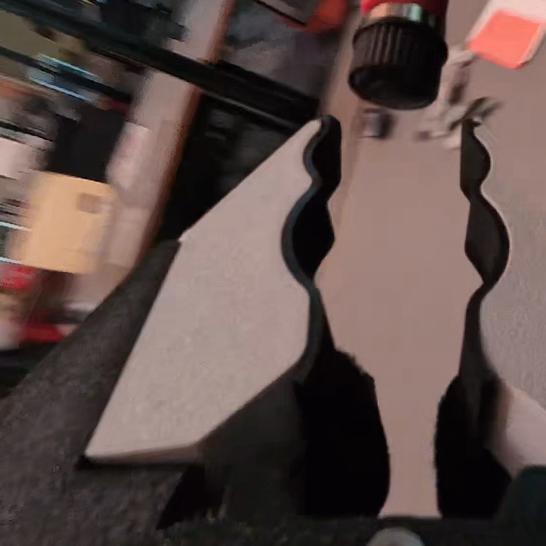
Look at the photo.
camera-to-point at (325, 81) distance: 2.97 m.
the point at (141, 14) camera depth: 3.44 m.
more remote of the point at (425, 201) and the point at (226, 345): The point at (425, 201).
